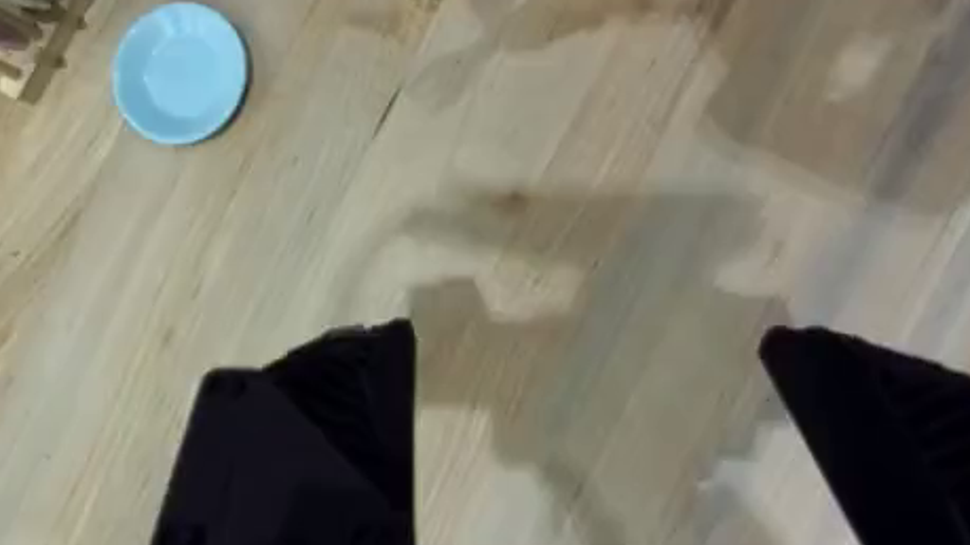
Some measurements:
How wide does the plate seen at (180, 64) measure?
0.077 m

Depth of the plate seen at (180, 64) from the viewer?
0.431 m

